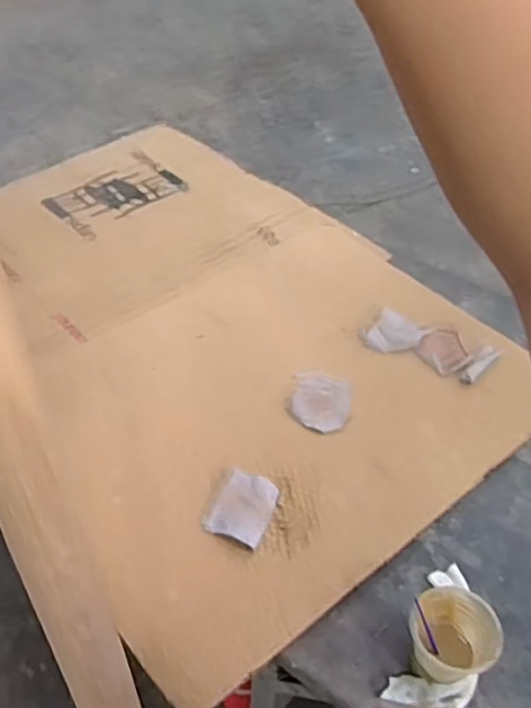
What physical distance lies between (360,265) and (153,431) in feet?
2.081

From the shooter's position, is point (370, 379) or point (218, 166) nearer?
point (370, 379)

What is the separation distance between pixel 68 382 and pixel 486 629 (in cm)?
84.8

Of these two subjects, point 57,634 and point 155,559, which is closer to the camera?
point 57,634

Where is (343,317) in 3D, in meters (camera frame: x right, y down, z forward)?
(0.165, -0.075, 1.409)

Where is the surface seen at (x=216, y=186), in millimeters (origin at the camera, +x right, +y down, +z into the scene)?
(-128, -437, 1761)

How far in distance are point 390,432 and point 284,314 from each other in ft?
1.205

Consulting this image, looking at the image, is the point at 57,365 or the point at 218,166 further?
the point at 218,166

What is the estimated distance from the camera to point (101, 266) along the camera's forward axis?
5.033ft

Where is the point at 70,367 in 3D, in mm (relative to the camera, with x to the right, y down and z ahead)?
(-384, 27, 1313)

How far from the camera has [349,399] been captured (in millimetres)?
1258

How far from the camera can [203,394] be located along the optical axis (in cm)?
125.5

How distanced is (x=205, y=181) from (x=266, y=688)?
1222 millimetres

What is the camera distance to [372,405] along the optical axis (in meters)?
1.253

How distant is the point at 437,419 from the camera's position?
1.214 meters

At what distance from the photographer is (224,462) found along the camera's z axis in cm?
114.8

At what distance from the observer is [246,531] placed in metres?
1.044

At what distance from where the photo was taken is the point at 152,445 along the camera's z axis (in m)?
1.155

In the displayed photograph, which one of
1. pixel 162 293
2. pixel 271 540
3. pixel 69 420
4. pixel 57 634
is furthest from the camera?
pixel 162 293

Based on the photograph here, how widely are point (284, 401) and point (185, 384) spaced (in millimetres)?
191

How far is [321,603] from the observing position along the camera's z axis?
0.964 metres

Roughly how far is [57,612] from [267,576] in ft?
2.295

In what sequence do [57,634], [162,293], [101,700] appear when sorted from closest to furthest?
[57,634] → [101,700] → [162,293]
